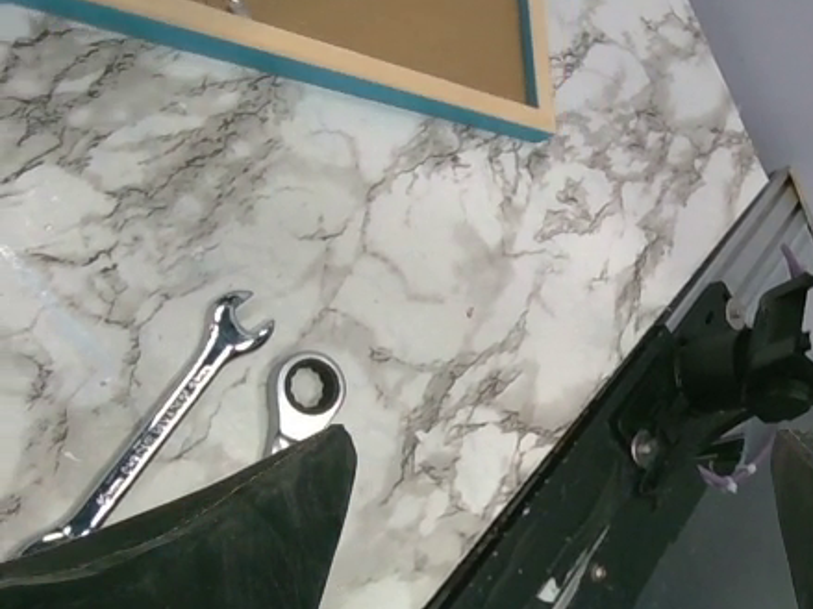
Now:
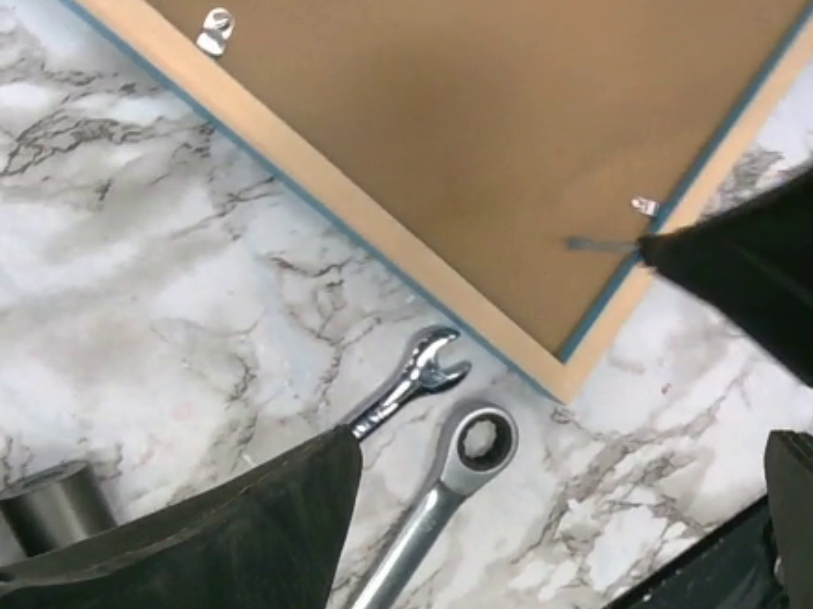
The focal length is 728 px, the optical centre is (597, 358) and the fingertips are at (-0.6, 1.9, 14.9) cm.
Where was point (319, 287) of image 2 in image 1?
[93, 274]
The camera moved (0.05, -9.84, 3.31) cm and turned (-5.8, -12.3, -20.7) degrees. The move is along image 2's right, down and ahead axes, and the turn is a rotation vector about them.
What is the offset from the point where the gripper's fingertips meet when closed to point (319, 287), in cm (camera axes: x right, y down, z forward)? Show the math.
In image 1: (93, 274)
Lens distortion: small
Corrected for the turn = (93, 274) rotated by (5.8, 12.3, 20.7) degrees = (352, 79)
Parallax in y = 79 - 287 = -208 px
Pixels from centre = 79 - 358 = -279 px
Depth = (focal length * move down - pixels from centre * move ahead) / parallax = (728 * (-9.84) - (-279) * 3.31) / (-208) = (-7163.52 - (-923.49)) / (-208) = -6240.03 / (-208) = 30.0 cm
Right of the camera = (x - centre x) * depth / focal length = (319 - 597) * 30.0 / 728 = -11.5 cm
Down from the camera = (y - centre y) * depth / focal length = (287 - 358) * 30.0 / 728 = -2.9 cm
From the fingertips = (right, down, depth) - fingertips = (-11.5, -2.9, 30.0) - (-0.6, 1.9, 14.9) = (-10.9, -4.8, 15.1) cm
Would closing now pinch that exact spot? no
